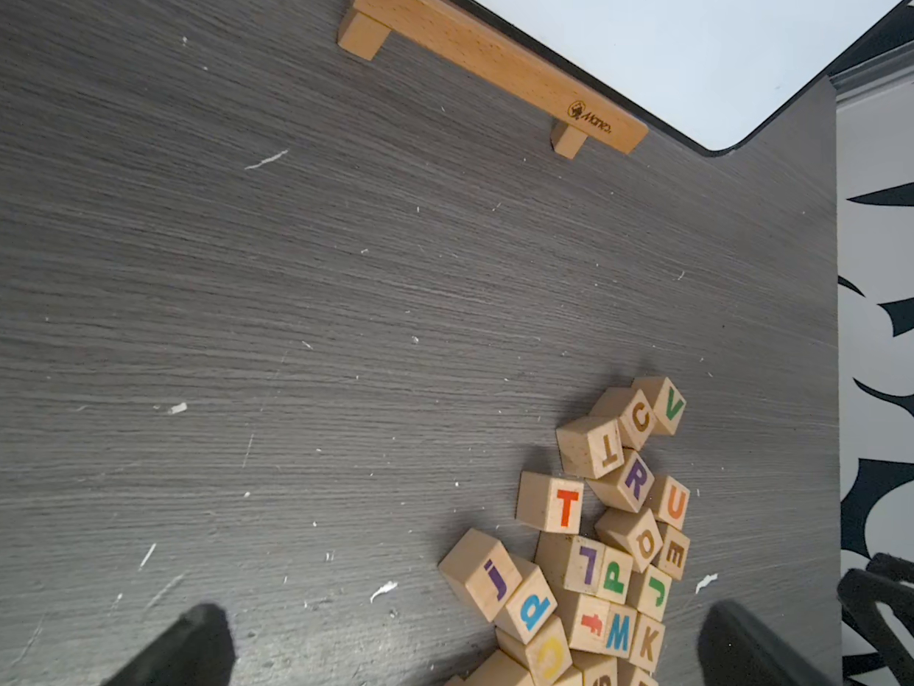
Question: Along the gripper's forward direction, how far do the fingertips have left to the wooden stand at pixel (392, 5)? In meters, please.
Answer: 0.206 meters

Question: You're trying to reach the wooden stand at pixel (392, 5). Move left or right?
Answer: left

